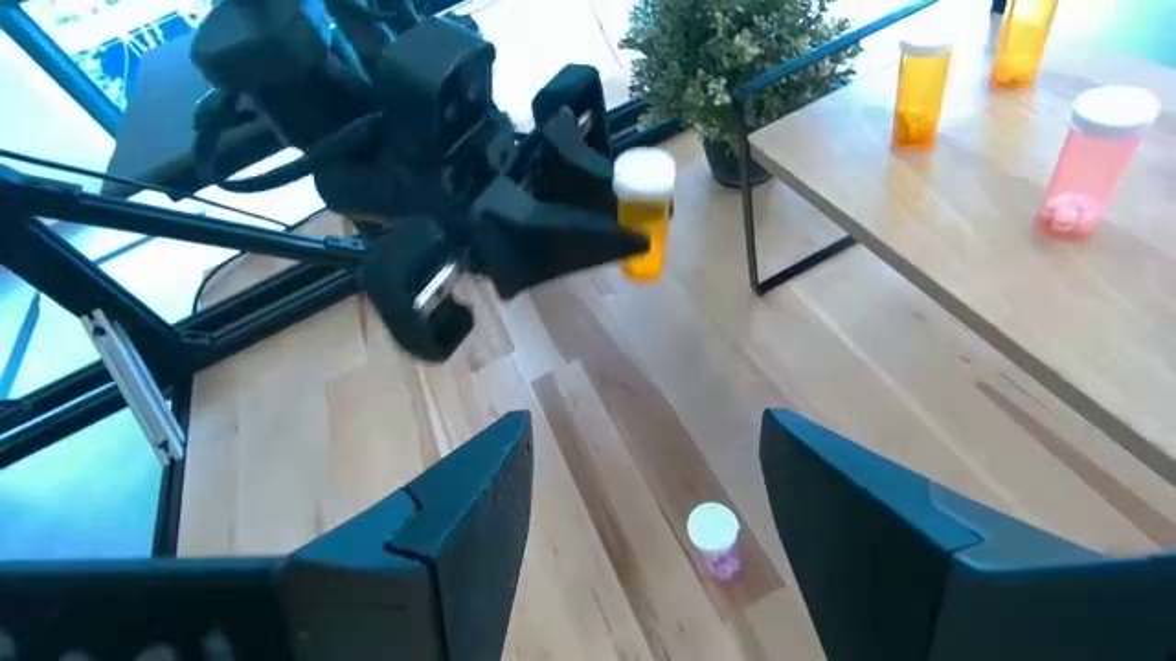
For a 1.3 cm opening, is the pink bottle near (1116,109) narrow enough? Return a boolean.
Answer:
False
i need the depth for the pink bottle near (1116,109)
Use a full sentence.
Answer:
From where the picture was taken, the pink bottle near (1116,109) is about 23 cm away.
